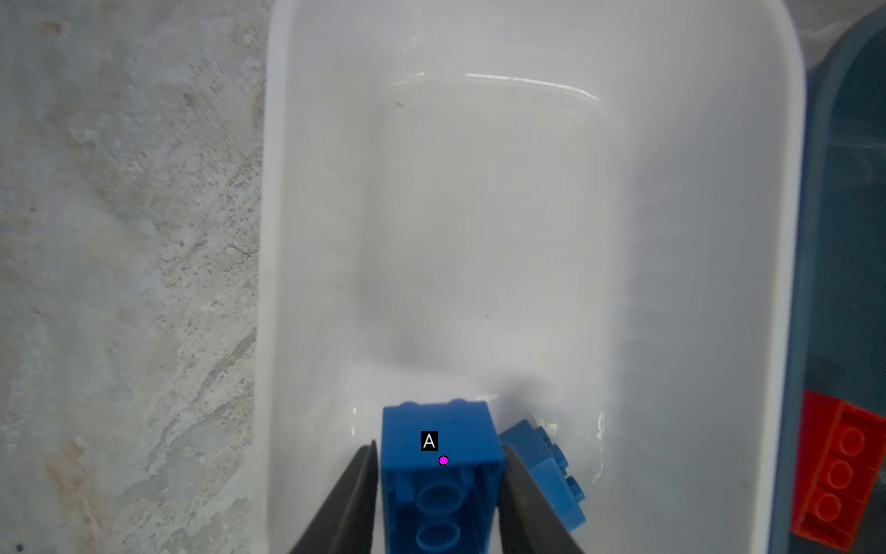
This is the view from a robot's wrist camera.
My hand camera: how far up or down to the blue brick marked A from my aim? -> Target offset 17 millimeters up.
